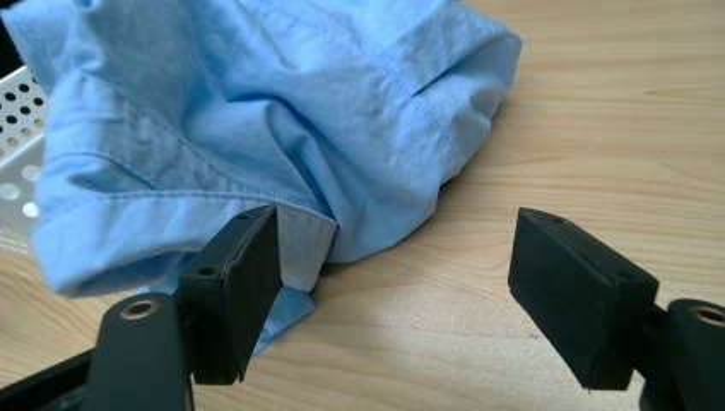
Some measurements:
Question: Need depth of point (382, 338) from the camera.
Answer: 16 cm.

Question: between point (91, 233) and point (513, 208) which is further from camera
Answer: Point (513, 208).

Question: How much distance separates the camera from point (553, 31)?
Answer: 30 cm.

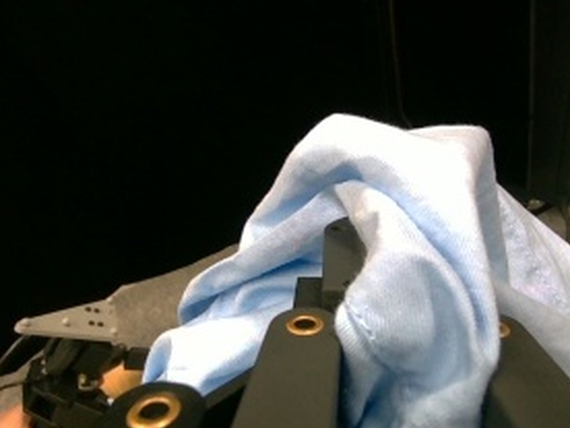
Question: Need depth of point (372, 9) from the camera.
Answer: 132 cm.

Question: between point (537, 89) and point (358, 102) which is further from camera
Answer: Point (358, 102).

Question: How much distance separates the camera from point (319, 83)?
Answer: 143 cm.

